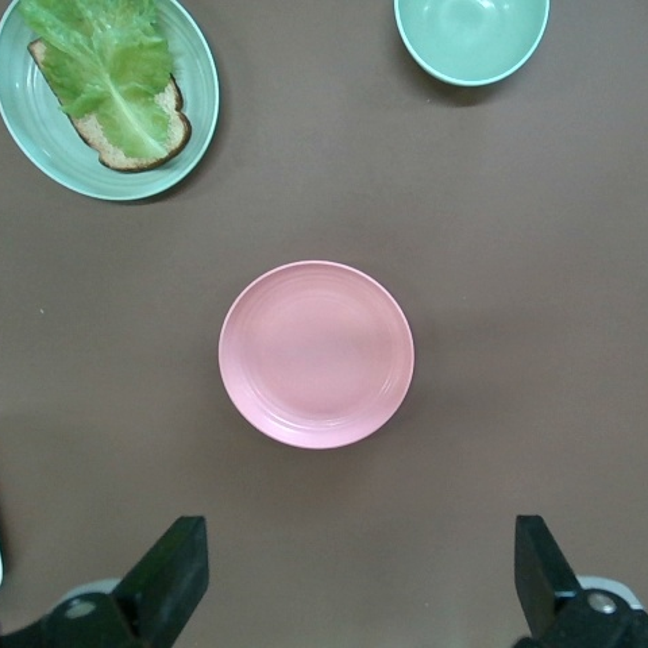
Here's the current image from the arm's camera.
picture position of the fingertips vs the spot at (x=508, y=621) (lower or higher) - Higher
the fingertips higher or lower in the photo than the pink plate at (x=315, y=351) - Lower
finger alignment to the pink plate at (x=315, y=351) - Left 7.6 cm / up 0.5 cm
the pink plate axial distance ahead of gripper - 39.3 cm
